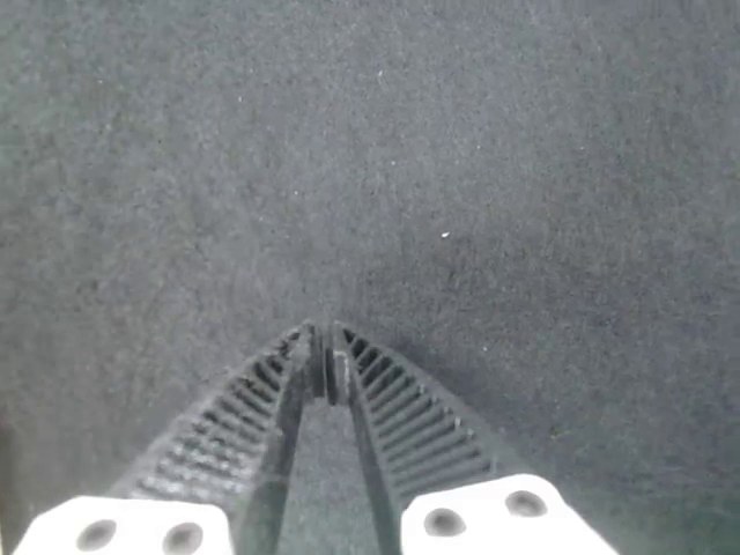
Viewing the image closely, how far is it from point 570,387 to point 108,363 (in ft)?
0.402

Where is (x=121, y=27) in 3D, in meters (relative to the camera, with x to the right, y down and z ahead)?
(-0.065, -0.066, 0.142)

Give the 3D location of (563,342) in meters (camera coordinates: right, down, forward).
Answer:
(0.052, 0.019, 0.136)

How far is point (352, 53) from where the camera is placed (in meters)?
0.139

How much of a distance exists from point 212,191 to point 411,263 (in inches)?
2.23

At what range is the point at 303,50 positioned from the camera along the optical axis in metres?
0.140

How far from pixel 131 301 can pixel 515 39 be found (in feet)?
0.403

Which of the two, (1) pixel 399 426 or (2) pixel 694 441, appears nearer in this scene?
(1) pixel 399 426

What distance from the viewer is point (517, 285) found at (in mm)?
136

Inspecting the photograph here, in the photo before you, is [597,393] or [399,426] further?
[597,393]

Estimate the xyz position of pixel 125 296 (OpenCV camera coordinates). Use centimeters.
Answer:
(-6.4, 0.7, 14.2)

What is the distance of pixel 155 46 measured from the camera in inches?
5.59

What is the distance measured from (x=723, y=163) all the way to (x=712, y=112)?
0.044 feet

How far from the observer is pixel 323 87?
5.49 inches

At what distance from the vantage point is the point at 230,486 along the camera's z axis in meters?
0.078

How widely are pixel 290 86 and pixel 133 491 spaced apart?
0.104m

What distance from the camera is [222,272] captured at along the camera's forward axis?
0.461ft

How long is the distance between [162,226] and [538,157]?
0.331 feet

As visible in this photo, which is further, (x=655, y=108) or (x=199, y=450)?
(x=655, y=108)

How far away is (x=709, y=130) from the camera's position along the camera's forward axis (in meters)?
0.134

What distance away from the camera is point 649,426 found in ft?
0.441
